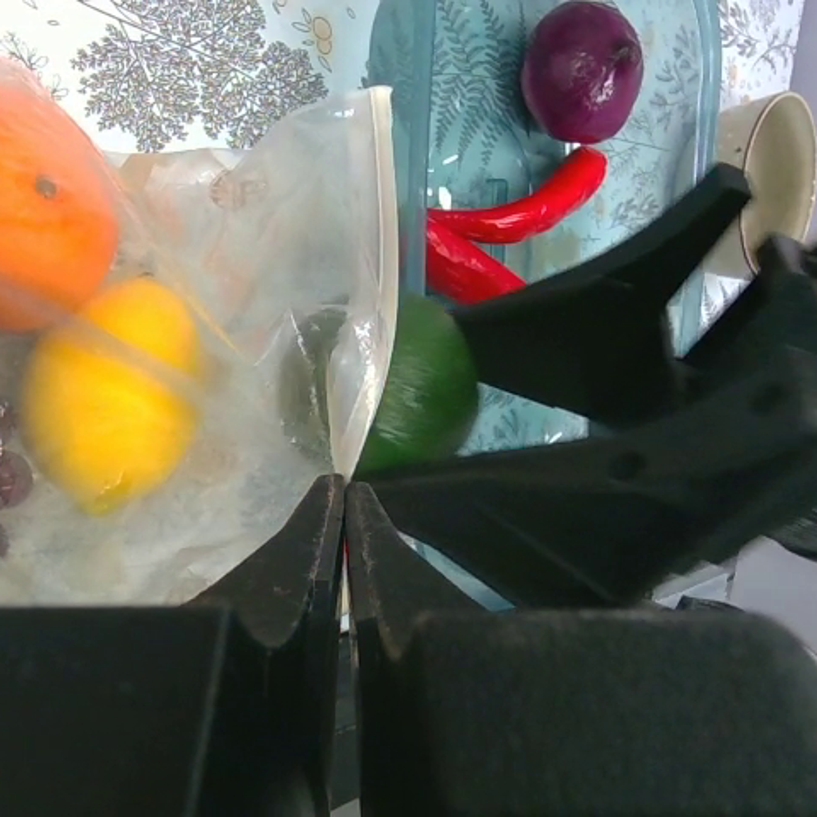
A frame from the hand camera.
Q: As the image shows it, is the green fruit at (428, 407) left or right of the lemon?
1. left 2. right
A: 2.
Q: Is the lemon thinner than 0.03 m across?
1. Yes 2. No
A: 2.
